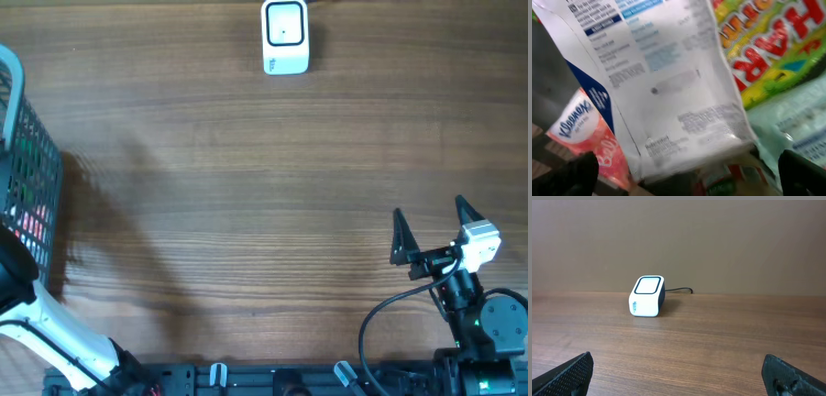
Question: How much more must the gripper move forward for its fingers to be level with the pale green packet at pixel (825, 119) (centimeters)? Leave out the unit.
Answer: 2.1

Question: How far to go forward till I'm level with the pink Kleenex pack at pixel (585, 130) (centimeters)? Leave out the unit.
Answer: 2.5

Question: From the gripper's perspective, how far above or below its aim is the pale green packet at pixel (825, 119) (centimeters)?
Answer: 1.2 up

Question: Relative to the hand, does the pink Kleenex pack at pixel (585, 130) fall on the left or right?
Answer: left

